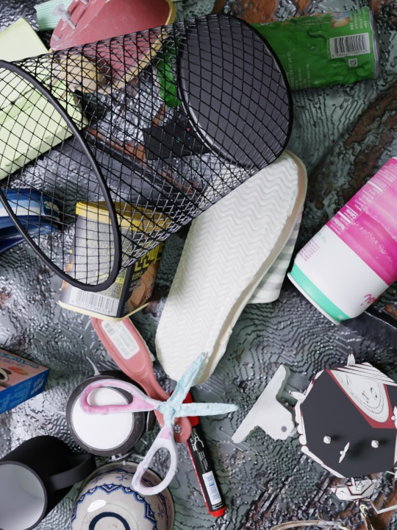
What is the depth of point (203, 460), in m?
0.732
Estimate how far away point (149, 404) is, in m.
0.696
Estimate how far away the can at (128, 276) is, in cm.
68.7
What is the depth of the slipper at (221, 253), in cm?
69.5
